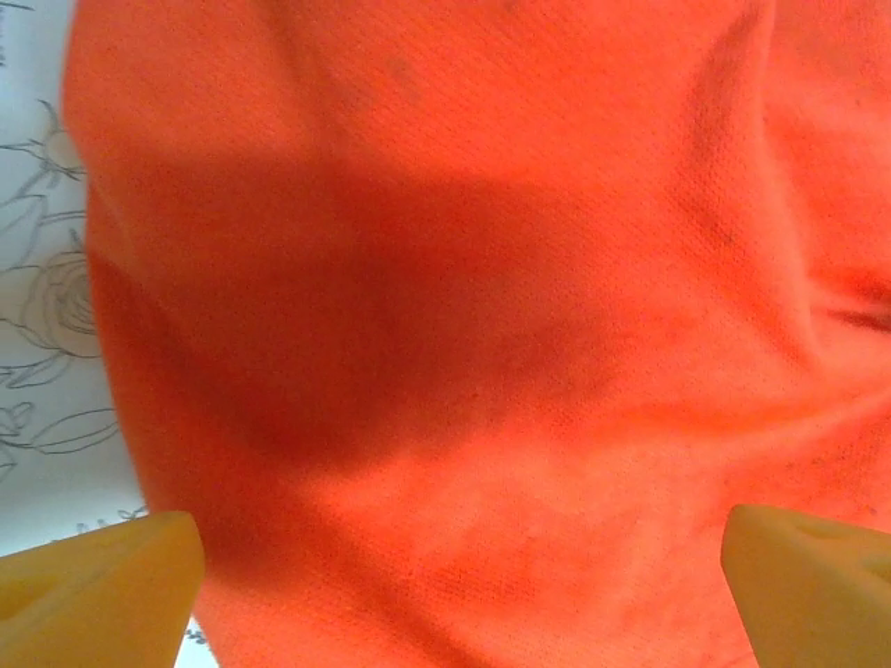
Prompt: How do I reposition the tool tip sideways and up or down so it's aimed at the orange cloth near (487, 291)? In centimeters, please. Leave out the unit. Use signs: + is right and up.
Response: (0.8, 1.7)

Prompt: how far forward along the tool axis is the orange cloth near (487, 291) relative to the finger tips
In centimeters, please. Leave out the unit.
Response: 7.0

